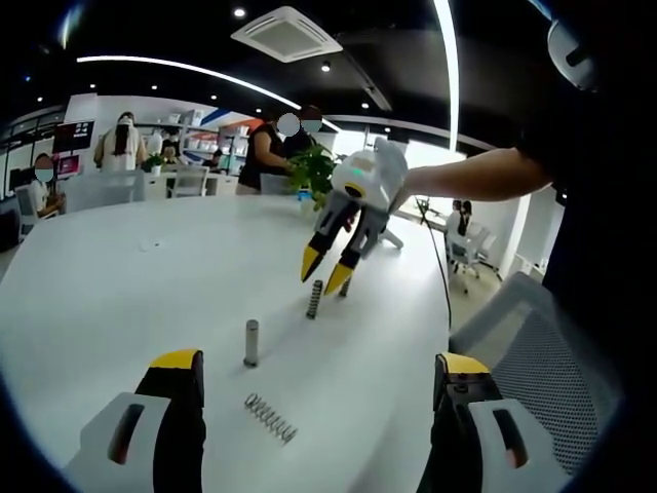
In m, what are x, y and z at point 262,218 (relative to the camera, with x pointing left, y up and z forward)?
(0.236, 0.144, 0.806)

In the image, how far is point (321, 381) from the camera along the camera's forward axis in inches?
7.89

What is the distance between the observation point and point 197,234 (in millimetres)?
504

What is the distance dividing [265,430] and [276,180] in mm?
1447

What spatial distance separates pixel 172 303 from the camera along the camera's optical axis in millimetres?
248

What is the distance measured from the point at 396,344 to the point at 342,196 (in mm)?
220

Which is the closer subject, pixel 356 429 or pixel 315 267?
pixel 356 429

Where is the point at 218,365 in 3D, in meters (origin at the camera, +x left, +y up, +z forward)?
(0.109, -0.113, 0.186)

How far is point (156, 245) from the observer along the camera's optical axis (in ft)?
1.269

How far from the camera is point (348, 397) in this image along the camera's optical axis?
185mm

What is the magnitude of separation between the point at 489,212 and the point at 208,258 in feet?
17.889

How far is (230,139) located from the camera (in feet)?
11.080

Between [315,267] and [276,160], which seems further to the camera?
[276,160]

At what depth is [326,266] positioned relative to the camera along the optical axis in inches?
19.48

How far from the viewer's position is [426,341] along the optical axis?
292 mm

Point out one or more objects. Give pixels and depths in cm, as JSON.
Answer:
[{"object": "bare upright grey metal pin", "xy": [249, 343], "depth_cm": 18.7}, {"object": "loose coiled metal spring", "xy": [271, 417], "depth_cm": 14.8}]

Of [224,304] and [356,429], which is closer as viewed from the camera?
[356,429]

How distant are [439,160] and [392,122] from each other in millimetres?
1421
